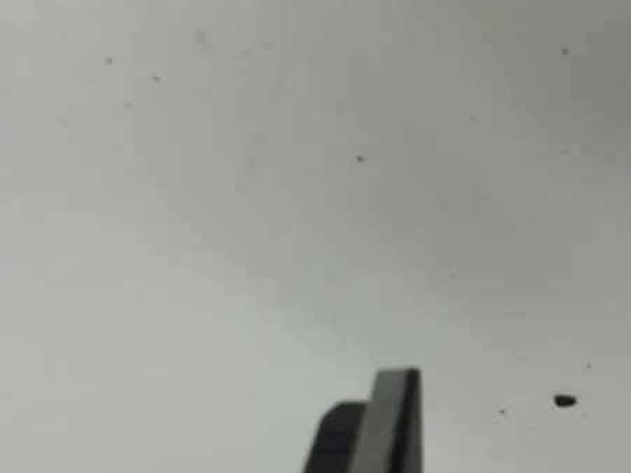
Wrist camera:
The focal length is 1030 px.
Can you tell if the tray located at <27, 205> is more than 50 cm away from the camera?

no

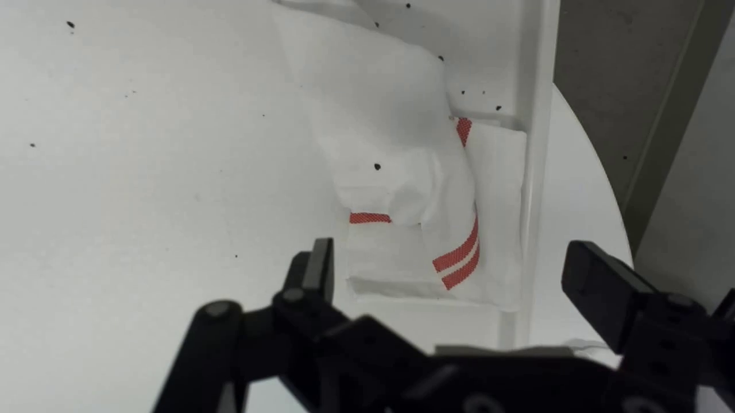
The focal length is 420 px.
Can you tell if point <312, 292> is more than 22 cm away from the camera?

no

